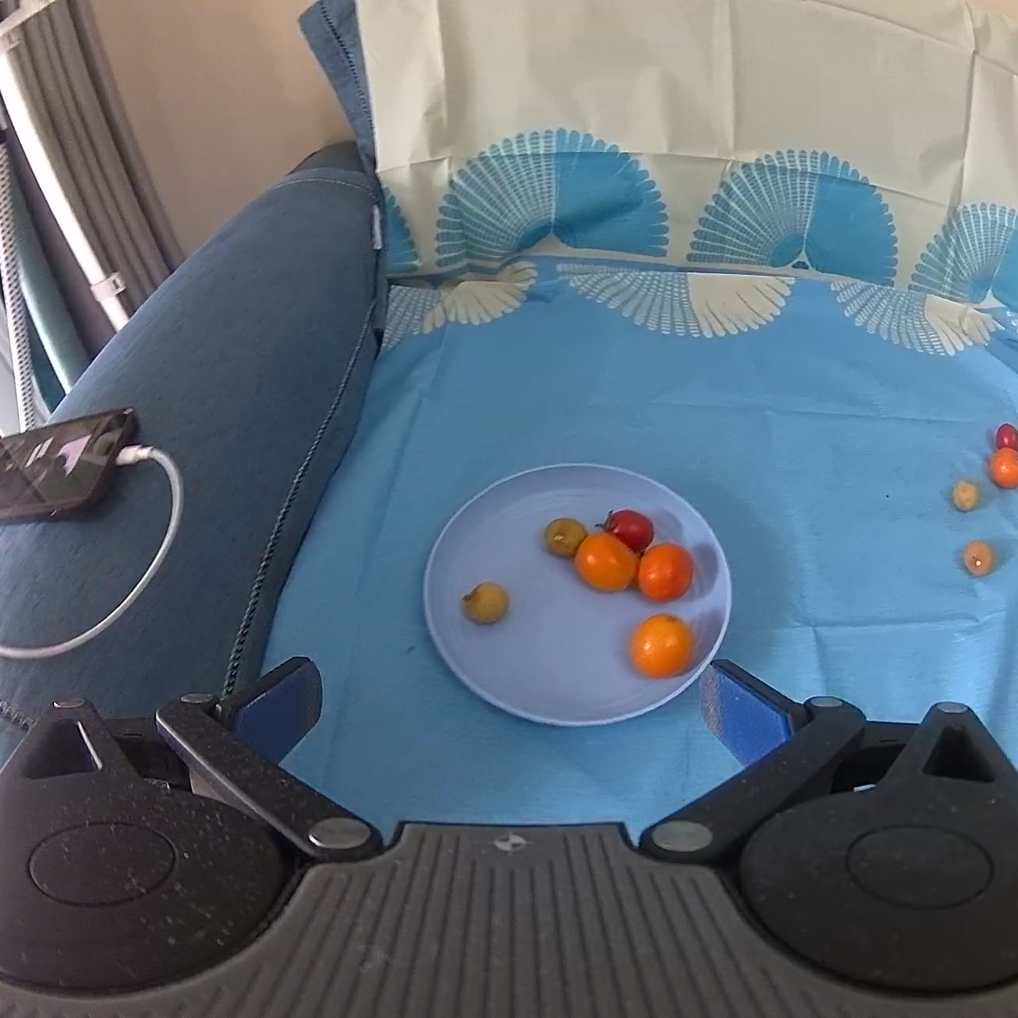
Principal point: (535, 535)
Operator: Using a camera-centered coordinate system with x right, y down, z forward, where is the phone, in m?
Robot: (-0.289, -0.036, 0.270)
